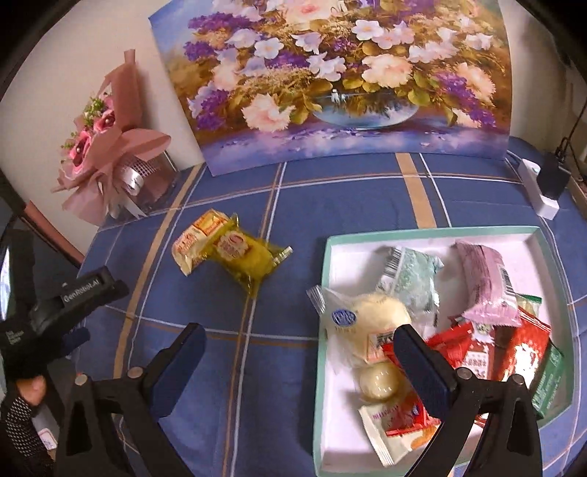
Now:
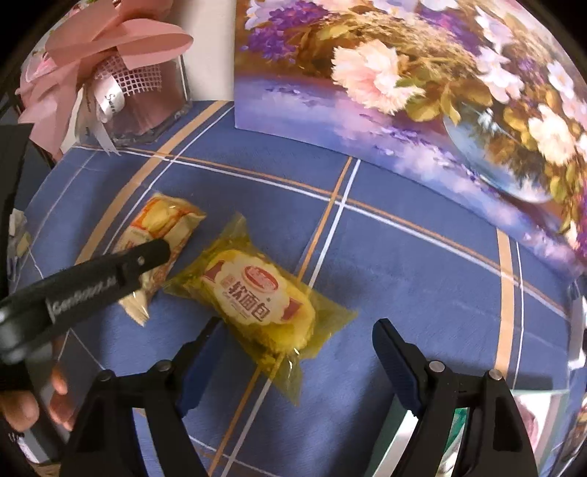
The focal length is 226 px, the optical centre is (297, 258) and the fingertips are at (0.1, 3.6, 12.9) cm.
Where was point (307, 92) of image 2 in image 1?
[241, 139]
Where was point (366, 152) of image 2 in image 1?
[286, 155]
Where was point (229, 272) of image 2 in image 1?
[223, 240]
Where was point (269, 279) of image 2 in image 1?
[239, 238]
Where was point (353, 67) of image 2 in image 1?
[255, 115]
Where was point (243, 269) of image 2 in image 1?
[229, 237]
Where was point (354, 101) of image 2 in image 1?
[265, 132]
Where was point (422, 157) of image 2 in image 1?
[316, 141]
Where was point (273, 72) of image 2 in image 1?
[219, 136]
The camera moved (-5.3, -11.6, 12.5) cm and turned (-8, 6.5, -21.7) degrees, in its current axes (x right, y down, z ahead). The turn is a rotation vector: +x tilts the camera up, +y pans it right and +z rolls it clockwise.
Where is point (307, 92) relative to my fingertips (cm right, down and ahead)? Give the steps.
Match in image 1: (241, 139)
Lens distortion: too large to triangulate
Depth by eye ≈ 18.3 cm
Right of the camera ≈ 1.1 cm
Down from the camera ≈ -16.7 cm
From the fingertips = (right, down, depth) - fingertips = (1.1, -16.7, 18.3) - (0.1, 3.6, 12.9) = (1.0, -20.3, 5.4) cm
If I closed now, would that point be between the fingertips? no
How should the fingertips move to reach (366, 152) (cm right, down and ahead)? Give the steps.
Match in image 1: (286, 155)
Lens distortion: too large to triangulate
Depth by eye ≈ 21.1 cm
Right of the camera ≈ 7.3 cm
Down from the camera ≈ -11.1 cm
From the fingertips = (right, down, depth) - fingertips = (7.3, -11.1, 21.1) - (0.1, 3.6, 12.9) = (7.2, -14.7, 8.2) cm
If I closed now, would that point be between the fingertips? no
